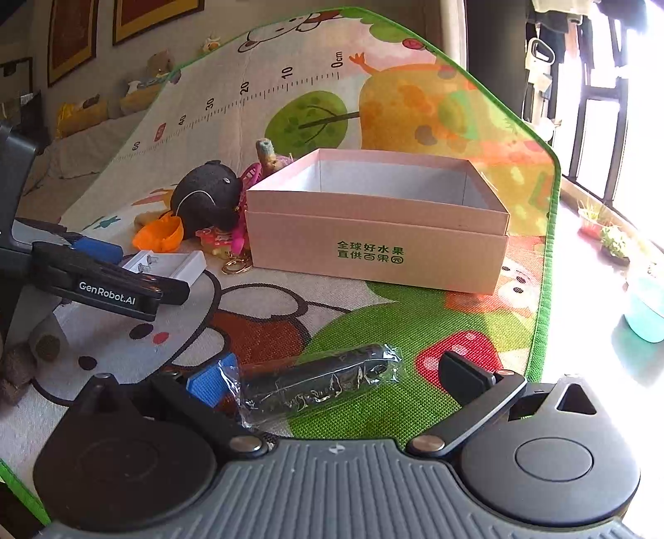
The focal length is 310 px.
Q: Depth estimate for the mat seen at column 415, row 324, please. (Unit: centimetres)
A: 19.9 centimetres
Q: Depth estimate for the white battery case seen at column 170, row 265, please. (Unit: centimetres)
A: 23.8 centimetres
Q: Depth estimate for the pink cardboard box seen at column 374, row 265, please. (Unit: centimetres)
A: 22.9 centimetres
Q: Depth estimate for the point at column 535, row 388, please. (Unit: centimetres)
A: 7.9 centimetres
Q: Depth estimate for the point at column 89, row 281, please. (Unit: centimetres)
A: 12.8 centimetres
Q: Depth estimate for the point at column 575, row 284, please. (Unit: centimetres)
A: 117.5 centimetres
